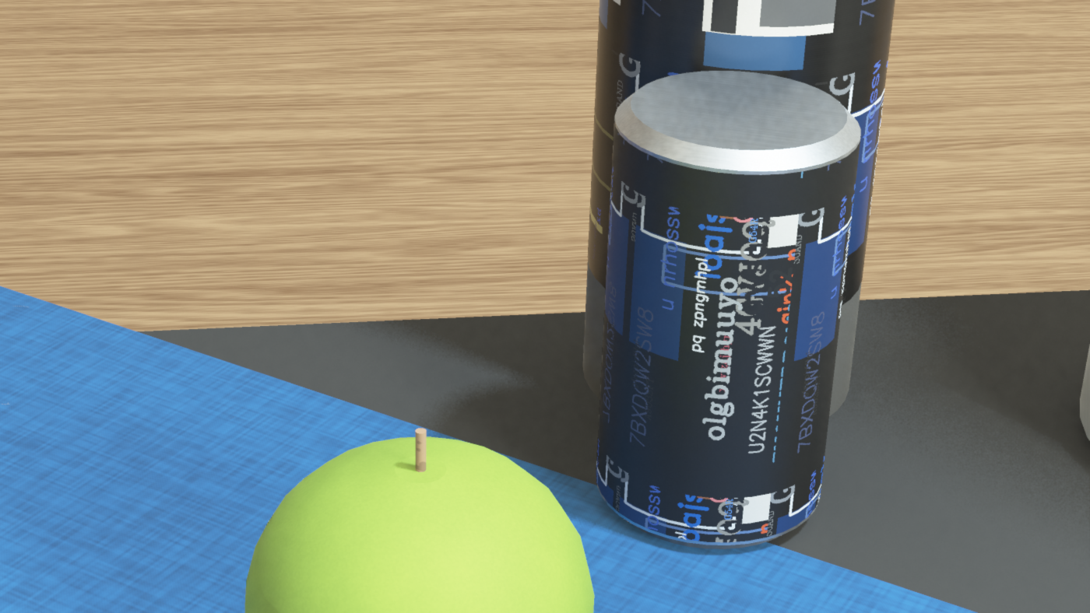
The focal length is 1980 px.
Input: How far is the can located at (722,304) located from the spot at (870,599)?
A: 0.14 m B: 0.09 m
Output: B
Input: Give me the depth of the can located at (722,304).
A: 0.52 m B: 0.83 m
Output: A
Input: Distance from camera: which is greater, the spot at (585,106) or the spot at (870,599)?
A: the spot at (585,106) B: the spot at (870,599)
Output: A
Input: Tell me: the spot at (46,33) or the spot at (385,364), which is nearer the camera?
A: the spot at (385,364) B: the spot at (46,33)
Output: A
Input: How much distance separates the camera from the spot at (650,71)?
A: 0.94 m B: 0.35 m C: 0.57 m
Output: C
Input: How much distance separates the camera from the spot at (908,191)?
A: 2.65 m B: 4.01 m
Output: A
Input: How far into the scene is the spot at (342,278), counting from the camera?
A: 2.36 m B: 6.31 m C: 3.86 m
Output: A
Input: Between the spot at (342,278) and the spot at (46,33), what's the distance?
A: 4.58 m B: 0.99 m C: 0.46 m D: 2.12 m
Output: B
